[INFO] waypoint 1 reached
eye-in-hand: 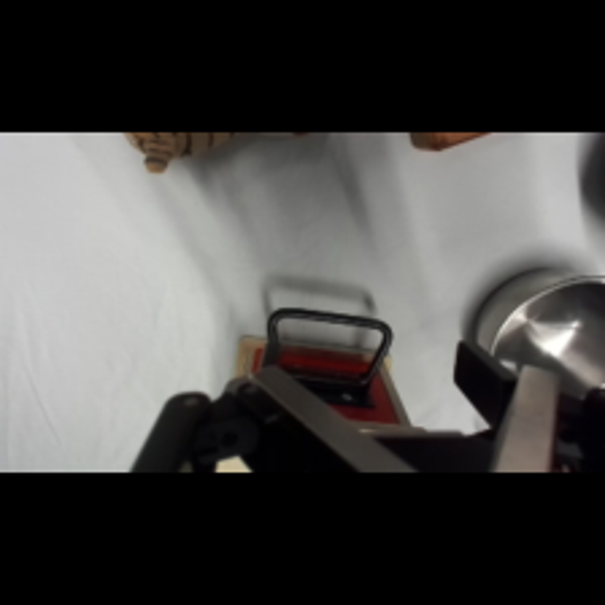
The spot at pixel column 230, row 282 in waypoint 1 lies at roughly 0.294 m from the camera.
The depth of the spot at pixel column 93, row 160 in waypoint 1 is 0.248 m.
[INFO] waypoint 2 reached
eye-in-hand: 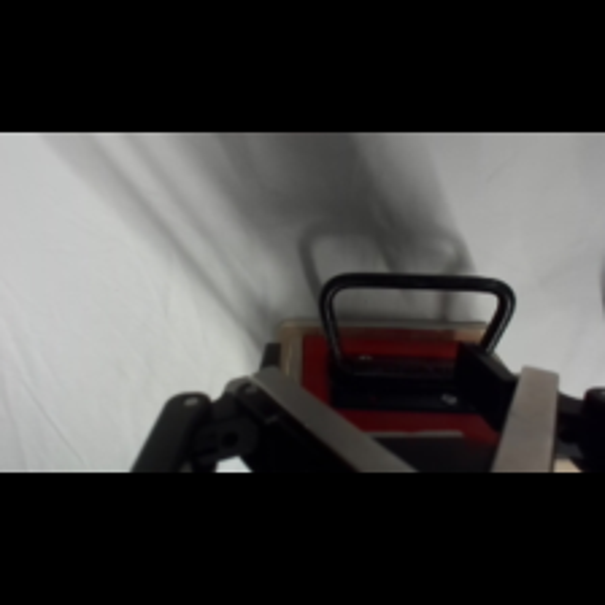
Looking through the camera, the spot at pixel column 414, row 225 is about 0.199 m away.
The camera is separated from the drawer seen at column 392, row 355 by 0.212 m.
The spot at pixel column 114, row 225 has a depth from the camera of 0.200 m.
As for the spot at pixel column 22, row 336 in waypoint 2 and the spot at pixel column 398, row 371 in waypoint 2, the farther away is the spot at pixel column 22, row 336 in waypoint 2.
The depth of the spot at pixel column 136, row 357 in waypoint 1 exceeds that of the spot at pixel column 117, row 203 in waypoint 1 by 0.062 m.
